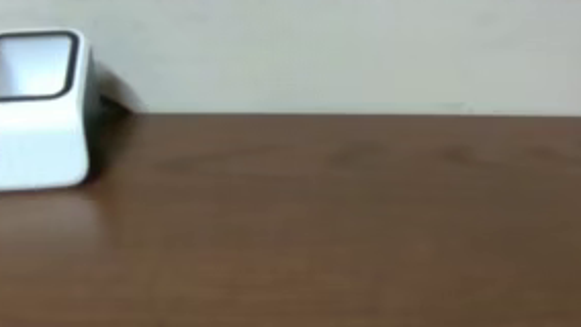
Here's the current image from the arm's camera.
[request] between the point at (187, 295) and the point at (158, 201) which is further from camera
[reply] the point at (158, 201)
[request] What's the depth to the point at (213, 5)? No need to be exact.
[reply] 571 millimeters
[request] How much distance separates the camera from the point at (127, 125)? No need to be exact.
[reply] 598 millimeters
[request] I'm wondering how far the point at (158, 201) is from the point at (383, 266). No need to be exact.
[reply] 174 millimeters
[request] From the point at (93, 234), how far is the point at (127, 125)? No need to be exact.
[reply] 173 millimeters
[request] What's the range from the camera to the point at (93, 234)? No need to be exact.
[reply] 445 millimeters
